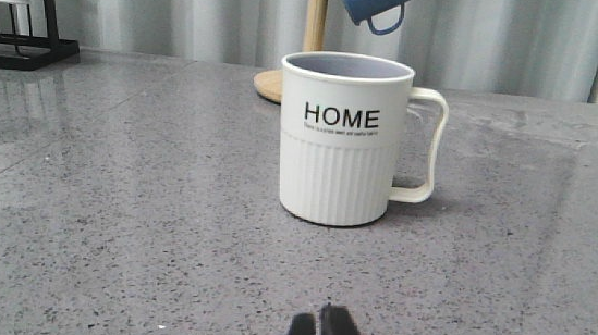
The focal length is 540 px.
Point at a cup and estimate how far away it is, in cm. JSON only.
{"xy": [346, 137], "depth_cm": 31.5}
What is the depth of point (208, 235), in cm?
31.8
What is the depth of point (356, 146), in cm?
31.8
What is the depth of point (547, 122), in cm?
62.7
